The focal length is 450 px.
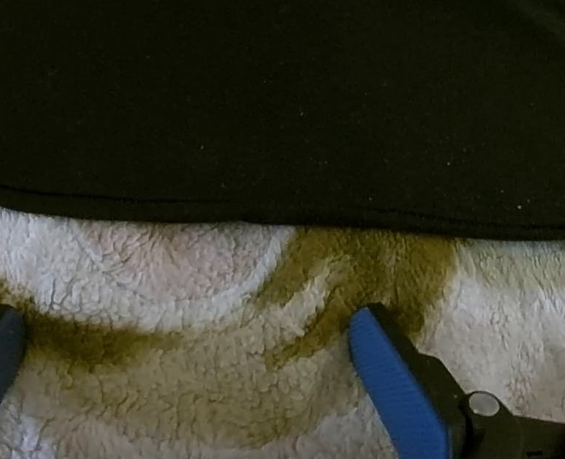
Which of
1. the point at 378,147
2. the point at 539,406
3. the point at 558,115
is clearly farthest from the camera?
the point at 558,115

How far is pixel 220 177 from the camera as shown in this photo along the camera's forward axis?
0.13 metres

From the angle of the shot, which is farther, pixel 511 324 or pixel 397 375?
pixel 511 324

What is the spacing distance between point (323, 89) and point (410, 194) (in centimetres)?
5.0

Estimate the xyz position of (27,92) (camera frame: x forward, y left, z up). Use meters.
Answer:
(0.136, 0.089, 0.048)

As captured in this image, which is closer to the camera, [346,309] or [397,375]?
[397,375]

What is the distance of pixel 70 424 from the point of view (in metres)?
0.09

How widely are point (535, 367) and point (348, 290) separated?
69mm

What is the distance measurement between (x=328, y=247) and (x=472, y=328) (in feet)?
0.17

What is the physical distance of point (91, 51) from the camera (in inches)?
6.00

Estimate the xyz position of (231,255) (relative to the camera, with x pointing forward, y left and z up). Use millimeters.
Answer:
(127, 14, -7)

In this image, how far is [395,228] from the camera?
0.14 meters

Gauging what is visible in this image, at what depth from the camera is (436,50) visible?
18.4 centimetres

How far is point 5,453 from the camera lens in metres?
0.08

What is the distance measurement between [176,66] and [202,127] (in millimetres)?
32

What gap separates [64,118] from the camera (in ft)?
0.44

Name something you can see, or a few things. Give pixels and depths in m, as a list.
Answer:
- fluffy white blanket [191,448]: 0.096 m

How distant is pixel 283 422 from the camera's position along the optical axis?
104 mm
